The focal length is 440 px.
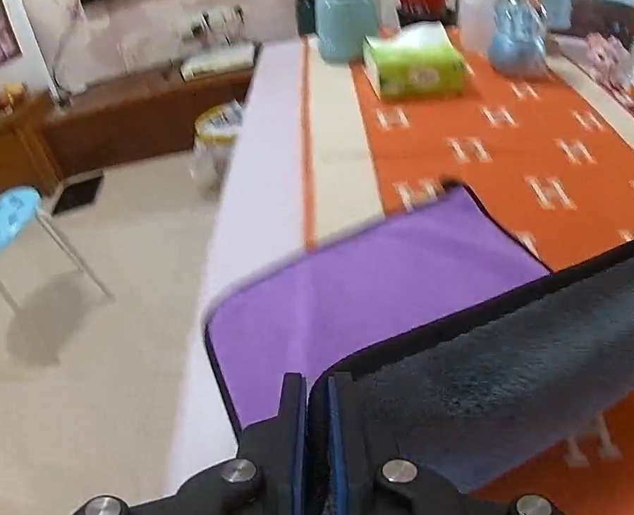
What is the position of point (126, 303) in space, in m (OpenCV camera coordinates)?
(-0.674, 0.159, 1.430)

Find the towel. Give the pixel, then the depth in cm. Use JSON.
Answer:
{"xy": [367, 286], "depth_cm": 35.2}

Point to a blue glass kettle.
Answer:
(519, 36)

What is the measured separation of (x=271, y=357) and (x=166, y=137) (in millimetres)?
1946

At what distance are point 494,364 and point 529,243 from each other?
11.14 inches

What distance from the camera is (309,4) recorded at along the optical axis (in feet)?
5.643

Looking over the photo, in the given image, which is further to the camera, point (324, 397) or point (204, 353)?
point (204, 353)

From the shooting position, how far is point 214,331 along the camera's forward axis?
0.337m

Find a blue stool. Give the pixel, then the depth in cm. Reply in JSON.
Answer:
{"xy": [4, 223], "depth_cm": 104.6}

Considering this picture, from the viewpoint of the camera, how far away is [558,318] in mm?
141

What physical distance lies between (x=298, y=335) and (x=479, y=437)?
0.204 metres

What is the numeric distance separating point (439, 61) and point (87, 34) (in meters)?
2.170

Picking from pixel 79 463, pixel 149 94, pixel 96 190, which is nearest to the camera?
pixel 79 463

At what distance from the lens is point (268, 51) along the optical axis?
2.695ft

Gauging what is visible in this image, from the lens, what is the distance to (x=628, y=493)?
205 mm

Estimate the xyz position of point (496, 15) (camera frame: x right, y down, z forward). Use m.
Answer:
(0.304, -0.413, 0.608)

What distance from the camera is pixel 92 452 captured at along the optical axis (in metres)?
1.046

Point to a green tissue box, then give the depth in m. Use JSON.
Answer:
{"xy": [413, 68], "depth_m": 0.565}

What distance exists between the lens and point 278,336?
0.327m

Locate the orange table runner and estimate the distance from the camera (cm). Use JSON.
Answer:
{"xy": [544, 152], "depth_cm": 47.8}

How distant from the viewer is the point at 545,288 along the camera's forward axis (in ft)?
0.473

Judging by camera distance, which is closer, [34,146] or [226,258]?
[226,258]
